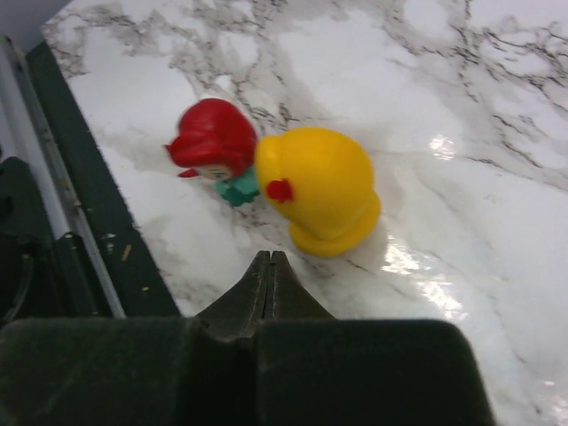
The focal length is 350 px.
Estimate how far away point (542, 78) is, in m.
0.148
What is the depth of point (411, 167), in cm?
15.2
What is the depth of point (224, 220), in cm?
17.4
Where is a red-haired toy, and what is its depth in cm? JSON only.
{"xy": [214, 145], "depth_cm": 13.1}
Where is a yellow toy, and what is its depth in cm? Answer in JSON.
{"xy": [314, 172], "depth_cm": 10.6}
